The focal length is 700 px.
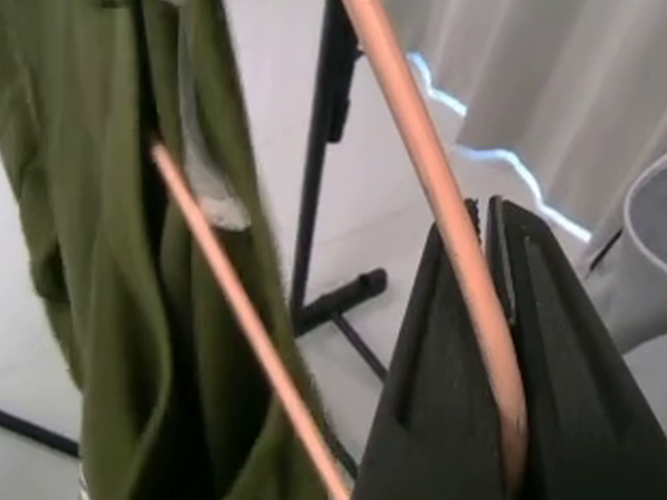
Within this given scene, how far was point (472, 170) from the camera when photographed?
5.162 feet

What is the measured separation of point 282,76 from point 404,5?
0.348 m

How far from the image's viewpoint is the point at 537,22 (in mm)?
1333

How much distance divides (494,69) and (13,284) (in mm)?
1001

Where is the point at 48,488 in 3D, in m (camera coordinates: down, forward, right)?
(0.338, 1.045, -0.400)

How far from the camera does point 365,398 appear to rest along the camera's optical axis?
1189 millimetres

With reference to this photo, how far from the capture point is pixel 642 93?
1.204 meters

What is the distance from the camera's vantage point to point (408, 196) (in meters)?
1.510

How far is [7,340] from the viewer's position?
1.181 meters

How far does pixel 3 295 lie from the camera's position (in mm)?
1231

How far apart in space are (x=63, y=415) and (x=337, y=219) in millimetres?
613

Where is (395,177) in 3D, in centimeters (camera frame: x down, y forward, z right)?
(-16.3, 154.0, 14.1)

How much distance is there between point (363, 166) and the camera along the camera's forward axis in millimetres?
1544

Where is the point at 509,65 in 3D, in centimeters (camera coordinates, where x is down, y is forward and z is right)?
(-39.1, 142.3, 37.2)

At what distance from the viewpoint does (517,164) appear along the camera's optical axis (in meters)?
1.586
